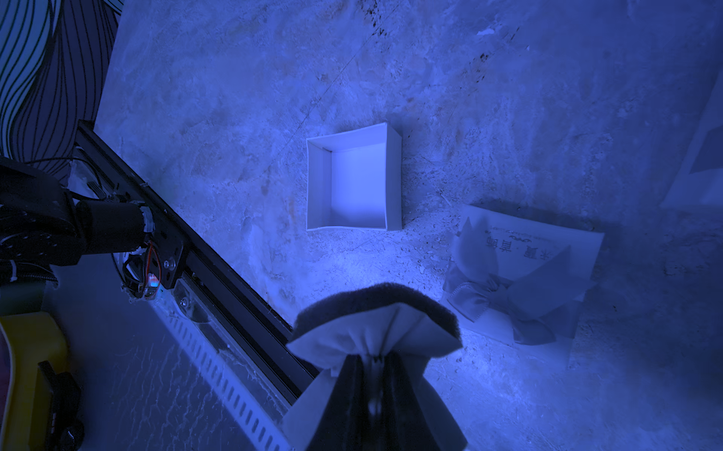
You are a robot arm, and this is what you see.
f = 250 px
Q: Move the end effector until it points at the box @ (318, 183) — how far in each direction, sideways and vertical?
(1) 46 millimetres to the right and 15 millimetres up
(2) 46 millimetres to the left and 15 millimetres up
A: 2
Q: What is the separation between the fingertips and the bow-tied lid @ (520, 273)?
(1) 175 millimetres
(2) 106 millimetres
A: 2
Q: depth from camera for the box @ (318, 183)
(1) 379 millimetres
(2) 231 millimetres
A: 2
